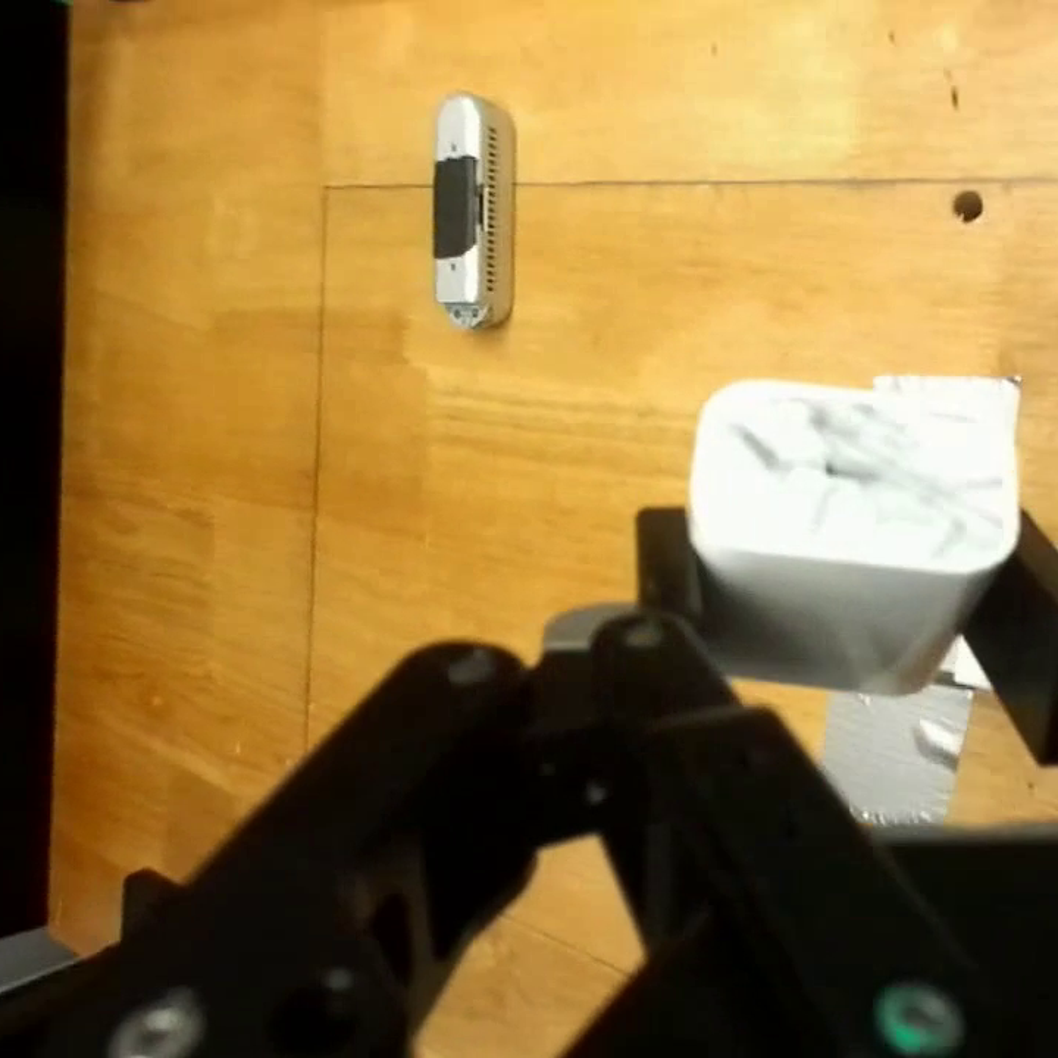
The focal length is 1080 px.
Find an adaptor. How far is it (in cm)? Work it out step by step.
Location: (854, 492)
Opposite edges: (689, 536), (1016, 536)
Size in pixels = 1016 - 689 = 327 px
Physical size ≈ 4.3 cm
Distance = focal length · physical size / size in pixels = 1080 · 4.3 / 327 = 14.2 cm
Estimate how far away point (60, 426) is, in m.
0.641
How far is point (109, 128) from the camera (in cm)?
58.5
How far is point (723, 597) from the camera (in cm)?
15.0
